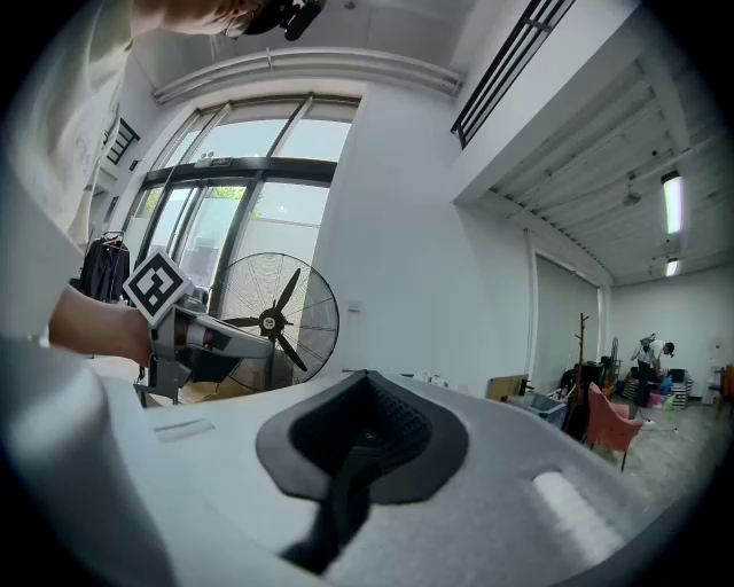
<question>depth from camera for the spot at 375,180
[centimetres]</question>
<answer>136.5</answer>
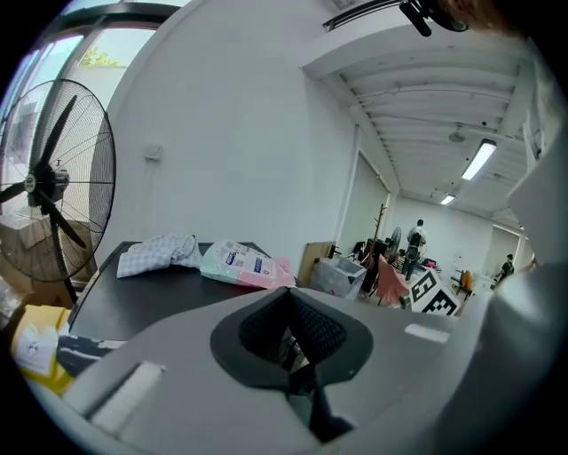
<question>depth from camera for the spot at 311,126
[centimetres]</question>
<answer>101.6</answer>
